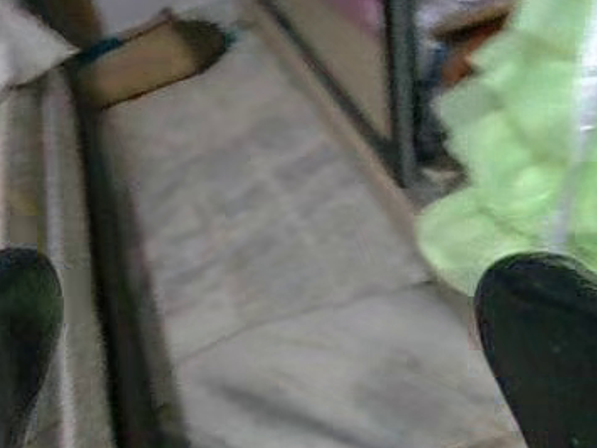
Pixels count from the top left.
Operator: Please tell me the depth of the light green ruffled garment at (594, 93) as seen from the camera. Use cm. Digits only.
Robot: 63.5
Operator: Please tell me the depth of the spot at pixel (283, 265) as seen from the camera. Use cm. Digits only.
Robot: 113.1
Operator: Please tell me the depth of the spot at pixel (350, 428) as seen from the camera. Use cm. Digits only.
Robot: 89.9
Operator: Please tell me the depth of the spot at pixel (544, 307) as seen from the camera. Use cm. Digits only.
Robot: 8.4
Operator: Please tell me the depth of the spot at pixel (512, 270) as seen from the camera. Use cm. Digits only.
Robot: 9.5
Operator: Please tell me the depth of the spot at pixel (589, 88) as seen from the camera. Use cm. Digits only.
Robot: 63.5
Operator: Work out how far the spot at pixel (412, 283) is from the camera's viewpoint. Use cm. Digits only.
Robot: 106.7
